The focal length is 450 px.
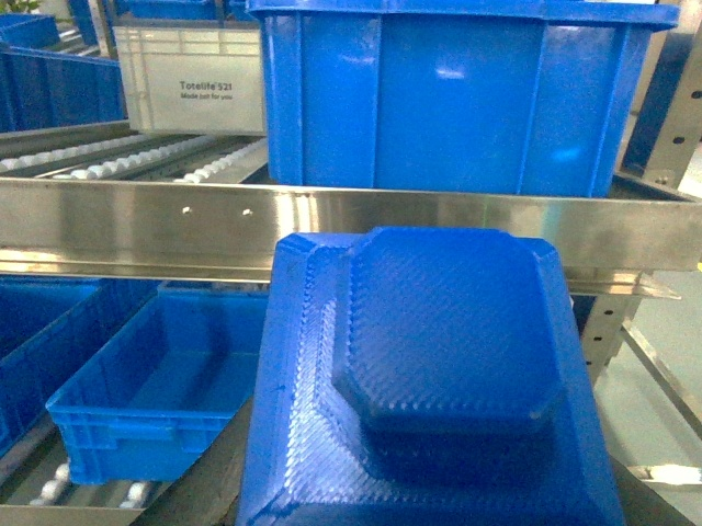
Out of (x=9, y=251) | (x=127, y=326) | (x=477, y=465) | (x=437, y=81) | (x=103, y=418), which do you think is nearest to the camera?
(x=477, y=465)

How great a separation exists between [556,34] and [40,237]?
501 millimetres

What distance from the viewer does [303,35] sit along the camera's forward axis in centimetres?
36.4

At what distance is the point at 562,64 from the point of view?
0.367 metres

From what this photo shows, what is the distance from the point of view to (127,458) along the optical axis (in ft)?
2.366

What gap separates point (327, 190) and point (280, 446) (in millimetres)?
352

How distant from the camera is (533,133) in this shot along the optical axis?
39.1 cm

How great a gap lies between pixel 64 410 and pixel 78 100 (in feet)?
2.478

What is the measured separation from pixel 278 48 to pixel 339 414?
0.379 metres

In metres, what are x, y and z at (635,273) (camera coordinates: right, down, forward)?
(0.275, 0.000, 0.444)

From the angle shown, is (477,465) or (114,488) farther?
(114,488)

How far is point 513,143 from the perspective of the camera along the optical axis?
0.394 m

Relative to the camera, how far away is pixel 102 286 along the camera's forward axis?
3.620 feet

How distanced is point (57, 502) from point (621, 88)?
3.194 ft

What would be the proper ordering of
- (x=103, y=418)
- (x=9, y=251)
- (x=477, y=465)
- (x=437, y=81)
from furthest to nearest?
(x=103, y=418) → (x=9, y=251) → (x=437, y=81) → (x=477, y=465)

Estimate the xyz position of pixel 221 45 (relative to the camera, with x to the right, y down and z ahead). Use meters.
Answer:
(-0.304, -0.495, 0.954)

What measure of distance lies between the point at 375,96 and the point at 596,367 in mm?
605

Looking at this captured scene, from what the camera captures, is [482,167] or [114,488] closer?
[482,167]

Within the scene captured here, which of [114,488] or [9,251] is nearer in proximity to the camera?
[9,251]

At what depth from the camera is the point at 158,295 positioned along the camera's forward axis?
1.048m

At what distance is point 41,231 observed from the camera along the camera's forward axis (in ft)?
1.396

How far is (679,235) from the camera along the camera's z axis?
1.386ft

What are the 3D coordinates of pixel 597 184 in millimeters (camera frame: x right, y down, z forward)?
(217, -83, 409)
